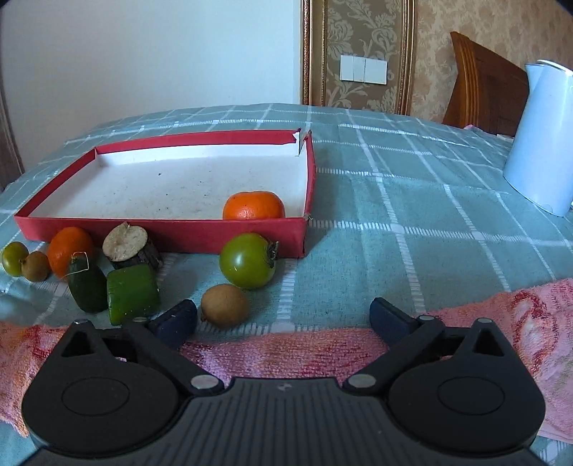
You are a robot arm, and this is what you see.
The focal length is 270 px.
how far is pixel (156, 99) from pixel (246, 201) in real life Around 840 mm
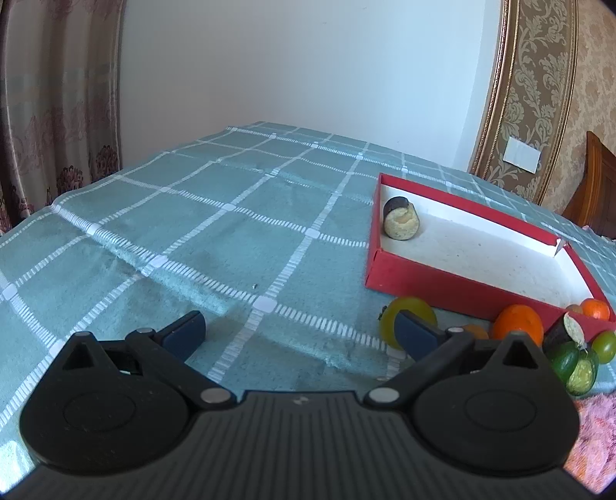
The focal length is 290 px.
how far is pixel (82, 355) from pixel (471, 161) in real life Around 978 mm
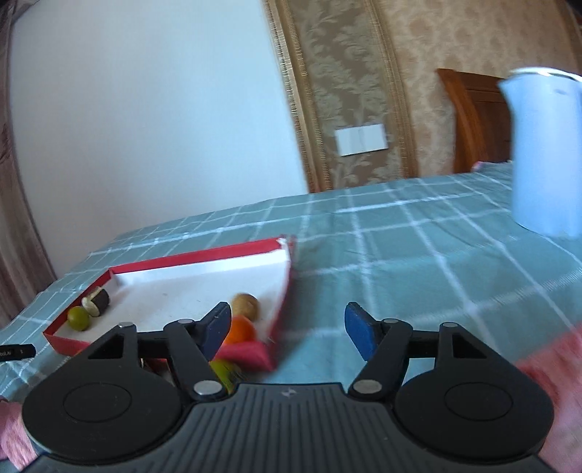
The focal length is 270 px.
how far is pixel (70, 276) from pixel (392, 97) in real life Around 1125 mm
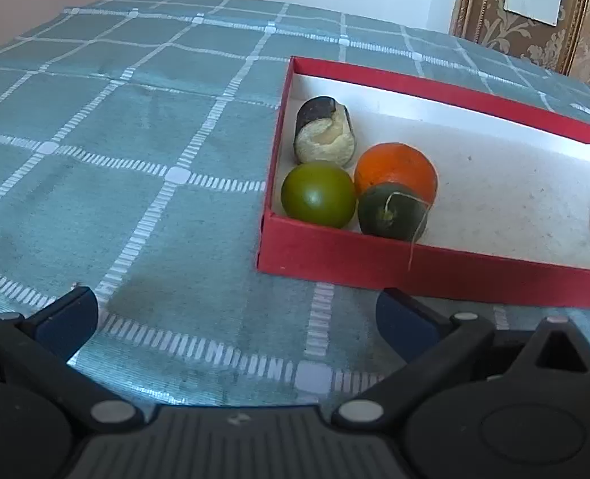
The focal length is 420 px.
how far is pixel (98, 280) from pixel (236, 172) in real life Around 106 mm
